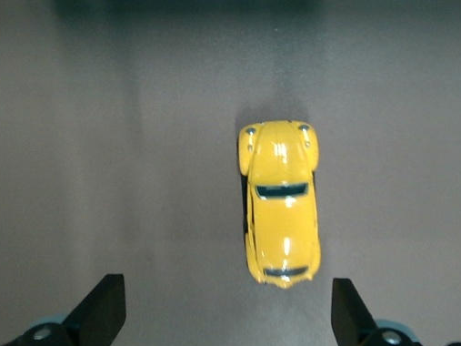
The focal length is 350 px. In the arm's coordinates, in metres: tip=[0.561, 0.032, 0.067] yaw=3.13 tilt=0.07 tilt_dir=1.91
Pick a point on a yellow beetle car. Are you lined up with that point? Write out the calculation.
Yellow beetle car: pixel (277, 150)
Spot straight below the gripper: (233, 239)
Error right in the image ≈ 0.028 m
Error up in the image ≈ 0.063 m
Image right, in the arm's axes = (cos(yaw), sin(yaw)) = (cos(3.13), sin(3.13)) = (-1.000, 0.012)
Image up, in the arm's axes = (-sin(yaw), cos(yaw)) = (-0.012, -1.000)
Move = error right × image right + error up × image up = 0.028 × (-1.000, 0.012) + 0.063 × (-0.012, -1.000) = (-0.029, -0.063) m
Goal = tip + move = (0.561, 0.032) + (-0.029, -0.063) = (0.532, -0.031) m
Length of the move = √((-0.029)² + (-0.063)²) = 0.069 m
Lined up (within 0.02 m)? 0.069 ≥ 0.02, so no
